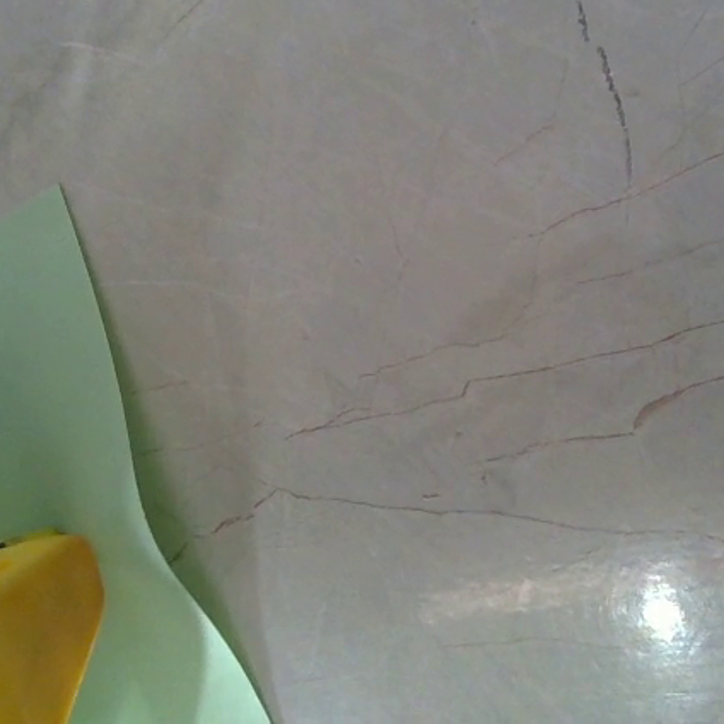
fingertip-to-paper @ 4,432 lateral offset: left by 133 millimeters
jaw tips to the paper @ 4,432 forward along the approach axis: 104 millimeters
